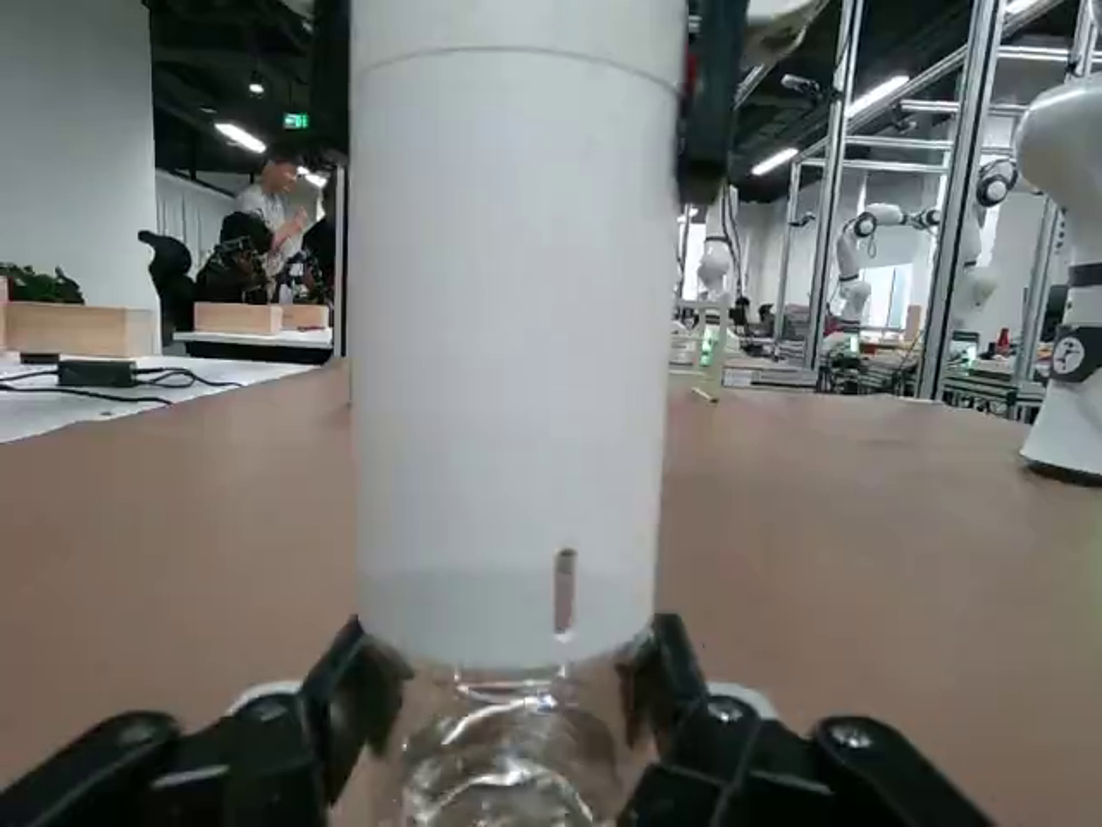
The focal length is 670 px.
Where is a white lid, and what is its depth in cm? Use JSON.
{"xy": [512, 347], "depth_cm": 10.6}
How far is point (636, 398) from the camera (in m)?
0.12
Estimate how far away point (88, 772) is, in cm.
9.0
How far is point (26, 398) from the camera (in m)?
0.77
